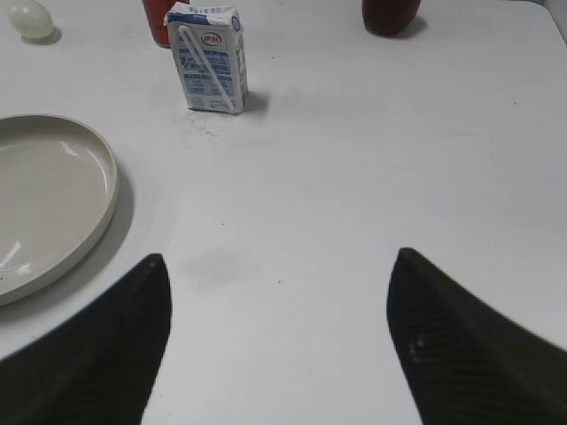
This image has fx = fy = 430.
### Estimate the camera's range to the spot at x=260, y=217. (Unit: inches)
15.8 inches, roughly.

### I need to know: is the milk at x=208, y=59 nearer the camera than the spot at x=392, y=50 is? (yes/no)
yes

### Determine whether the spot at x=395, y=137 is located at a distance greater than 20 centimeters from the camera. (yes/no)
yes

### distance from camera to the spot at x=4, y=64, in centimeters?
Roughly 57.1 centimeters from the viewpoint.

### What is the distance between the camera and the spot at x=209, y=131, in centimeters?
I'd say 47.8 centimeters.

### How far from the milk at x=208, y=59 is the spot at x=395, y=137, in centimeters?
roughly 20.3 centimeters

